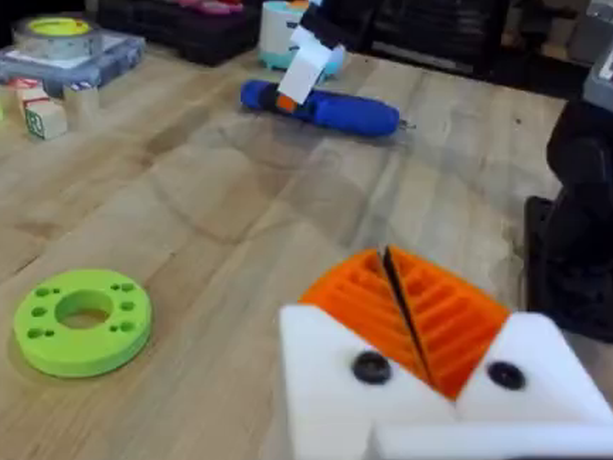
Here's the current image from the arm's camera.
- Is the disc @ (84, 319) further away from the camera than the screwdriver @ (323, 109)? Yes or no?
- no
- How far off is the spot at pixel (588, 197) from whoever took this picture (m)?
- 0.432 meters
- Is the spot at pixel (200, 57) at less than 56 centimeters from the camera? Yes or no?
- no
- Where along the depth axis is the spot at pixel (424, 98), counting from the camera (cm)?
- 82.0 centimeters
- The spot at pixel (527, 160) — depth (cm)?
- 68.9 centimeters
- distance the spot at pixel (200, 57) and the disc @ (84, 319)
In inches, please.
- 21.9 inches
